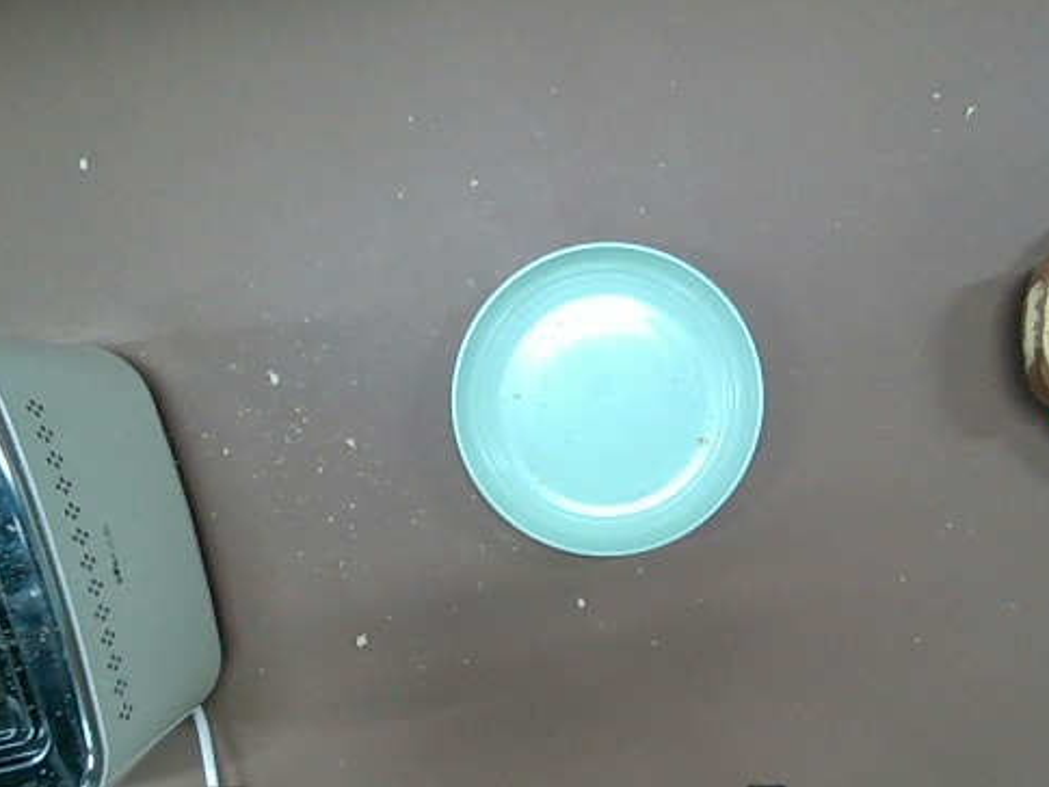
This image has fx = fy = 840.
In a top-bottom mirrored copy of this photo, which side shows the toaster, right or left?
left
Is the right half of the image free of the toaster?
yes
